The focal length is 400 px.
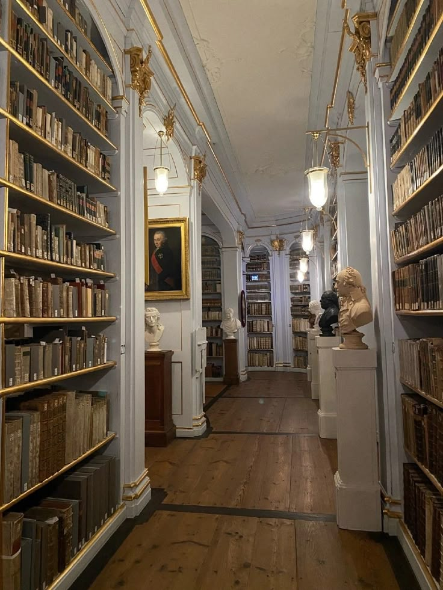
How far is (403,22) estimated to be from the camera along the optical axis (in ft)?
7.22

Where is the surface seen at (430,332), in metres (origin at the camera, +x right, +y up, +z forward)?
(1.27, -0.23, 2.46)

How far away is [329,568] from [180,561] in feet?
2.59

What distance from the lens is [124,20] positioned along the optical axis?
286cm

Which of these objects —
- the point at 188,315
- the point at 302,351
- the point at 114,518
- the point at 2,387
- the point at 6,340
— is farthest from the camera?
the point at 302,351

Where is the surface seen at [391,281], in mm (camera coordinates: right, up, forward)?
(1045, 85, 2473)

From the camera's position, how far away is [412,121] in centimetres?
212

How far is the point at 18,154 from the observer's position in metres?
1.75

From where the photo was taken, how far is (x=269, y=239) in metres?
10.2

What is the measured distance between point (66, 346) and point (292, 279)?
846 centimetres

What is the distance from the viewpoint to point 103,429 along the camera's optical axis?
8.25ft

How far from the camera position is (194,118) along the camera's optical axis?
448 centimetres

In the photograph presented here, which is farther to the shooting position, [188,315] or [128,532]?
[188,315]

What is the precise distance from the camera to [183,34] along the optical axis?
335 centimetres

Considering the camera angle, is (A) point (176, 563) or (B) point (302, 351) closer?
(A) point (176, 563)

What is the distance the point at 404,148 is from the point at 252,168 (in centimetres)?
451

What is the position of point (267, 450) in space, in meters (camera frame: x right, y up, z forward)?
(0.46, -1.54, 4.00)

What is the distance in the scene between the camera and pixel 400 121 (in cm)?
239

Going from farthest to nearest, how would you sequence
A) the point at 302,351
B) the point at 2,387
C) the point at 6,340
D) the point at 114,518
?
the point at 302,351
the point at 114,518
the point at 6,340
the point at 2,387

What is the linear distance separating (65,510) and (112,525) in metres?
0.61

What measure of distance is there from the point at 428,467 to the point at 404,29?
7.57 ft

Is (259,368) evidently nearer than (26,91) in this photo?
No

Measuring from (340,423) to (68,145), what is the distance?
2.33 m
